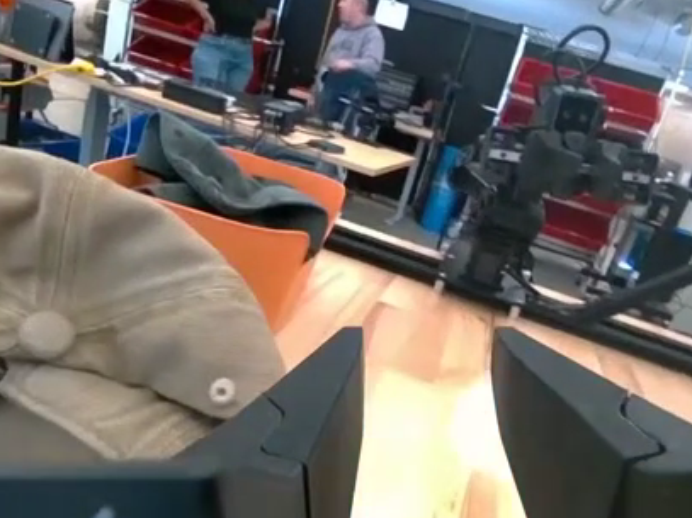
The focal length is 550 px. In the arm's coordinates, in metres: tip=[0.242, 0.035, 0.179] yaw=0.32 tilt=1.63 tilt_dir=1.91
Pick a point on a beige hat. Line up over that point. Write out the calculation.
Beige hat: at (2, 315)
Where the gripper would land: below the image
Gap right in the image ≈ -0.123 m
Gap up in the image ≈ 0.064 m
Image right, in the arm's axes = (cos(yaw), sin(yaw)) = (cos(0.32), sin(0.32)) = (0.949, 0.315)
Image up, in the arm's axes = (-sin(yaw), cos(yaw)) = (-0.315, 0.949)
Move = gap right · image right + gap up · image up = -0.123 · (0.949, 0.315) + 0.064 · (-0.315, 0.949) = (-0.137, 0.022) m
Goal = tip + move = (0.242, 0.035) + (-0.137, 0.022) = (0.105, 0.057) m
Distance to move = √((-0.137)² + 0.022²) = 0.139 m
Lined up already (within 0.02 m)? 0.139 ≥ 0.02, so no
